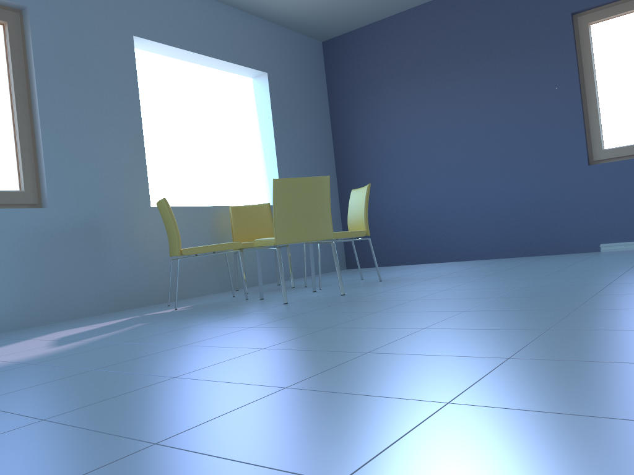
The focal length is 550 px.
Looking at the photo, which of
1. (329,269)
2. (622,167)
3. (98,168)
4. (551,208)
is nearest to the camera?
(98,168)

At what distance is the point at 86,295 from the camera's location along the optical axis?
355 centimetres

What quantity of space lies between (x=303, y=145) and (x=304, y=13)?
124 cm

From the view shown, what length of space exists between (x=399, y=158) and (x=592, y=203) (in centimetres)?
183

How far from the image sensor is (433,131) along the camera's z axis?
5.29 m

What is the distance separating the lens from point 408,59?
17.7 ft

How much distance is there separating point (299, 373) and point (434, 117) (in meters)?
4.34

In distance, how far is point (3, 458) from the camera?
0.96 m

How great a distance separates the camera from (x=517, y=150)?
483 cm

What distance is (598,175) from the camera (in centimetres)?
446

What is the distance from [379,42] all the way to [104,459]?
17.5ft

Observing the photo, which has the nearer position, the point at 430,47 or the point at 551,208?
the point at 551,208

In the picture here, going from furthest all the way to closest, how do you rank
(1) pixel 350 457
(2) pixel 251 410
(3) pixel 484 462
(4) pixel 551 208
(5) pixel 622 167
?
(4) pixel 551 208 > (5) pixel 622 167 > (2) pixel 251 410 > (1) pixel 350 457 > (3) pixel 484 462

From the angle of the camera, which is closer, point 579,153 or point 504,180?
point 579,153

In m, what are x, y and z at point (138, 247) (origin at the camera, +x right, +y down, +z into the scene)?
(-1.26, 0.07, 3.90)

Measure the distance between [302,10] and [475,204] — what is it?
2.42 metres

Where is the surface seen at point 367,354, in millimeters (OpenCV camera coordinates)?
(137, 319, 1492)

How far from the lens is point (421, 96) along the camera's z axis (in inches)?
210

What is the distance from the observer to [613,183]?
14.4 ft

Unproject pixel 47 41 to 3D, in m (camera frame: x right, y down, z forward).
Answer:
(-1.72, -1.25, 3.50)

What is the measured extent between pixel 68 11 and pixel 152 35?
2.19ft

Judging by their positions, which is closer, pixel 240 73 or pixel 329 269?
pixel 240 73

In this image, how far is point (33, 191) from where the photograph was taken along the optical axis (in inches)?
134
